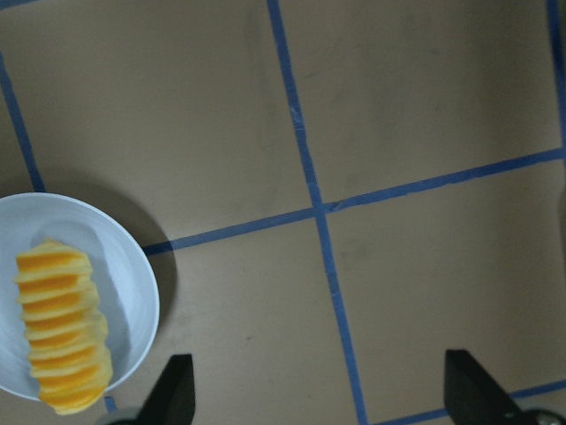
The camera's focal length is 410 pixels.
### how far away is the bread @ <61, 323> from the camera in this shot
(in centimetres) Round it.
35 cm

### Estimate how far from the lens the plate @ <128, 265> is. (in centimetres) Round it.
39 cm

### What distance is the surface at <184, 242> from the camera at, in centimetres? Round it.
39 cm

